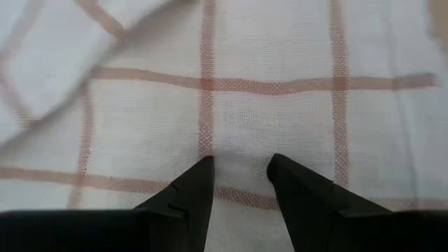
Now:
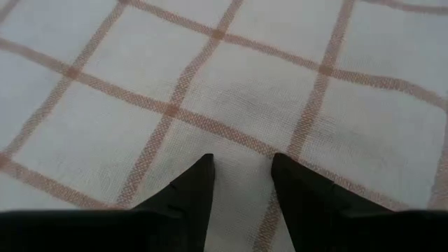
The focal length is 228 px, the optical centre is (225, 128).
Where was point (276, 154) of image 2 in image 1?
on the gripper
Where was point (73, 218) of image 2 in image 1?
on the gripper
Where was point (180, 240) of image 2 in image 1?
on the gripper
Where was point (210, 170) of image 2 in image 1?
on the gripper
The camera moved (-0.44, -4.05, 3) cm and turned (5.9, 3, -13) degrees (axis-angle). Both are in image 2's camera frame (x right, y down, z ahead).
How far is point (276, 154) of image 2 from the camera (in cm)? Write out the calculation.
Match in image 1: it moves with the camera, so can't triangulate
Estimated depth: about 10.8 cm
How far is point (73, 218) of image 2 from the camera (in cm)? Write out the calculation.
Match in image 1: it moves with the camera, so can't triangulate
Estimated depth: about 3.4 cm
